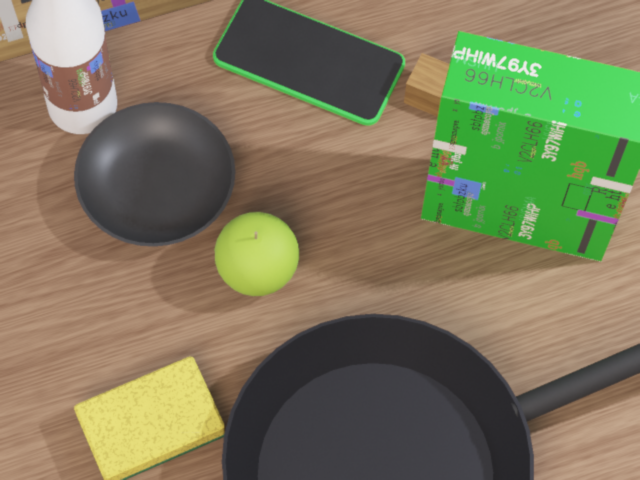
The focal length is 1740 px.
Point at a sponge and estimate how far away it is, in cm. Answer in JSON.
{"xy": [150, 420], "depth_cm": 136.3}
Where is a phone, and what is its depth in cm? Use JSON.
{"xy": [309, 60], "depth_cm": 151.8}
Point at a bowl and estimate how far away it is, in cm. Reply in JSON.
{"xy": [154, 174], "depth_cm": 147.4}
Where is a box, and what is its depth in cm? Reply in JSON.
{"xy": [534, 146], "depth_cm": 130.3}
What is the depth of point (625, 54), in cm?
153.5
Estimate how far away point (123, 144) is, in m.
1.481
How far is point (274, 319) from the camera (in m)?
1.426
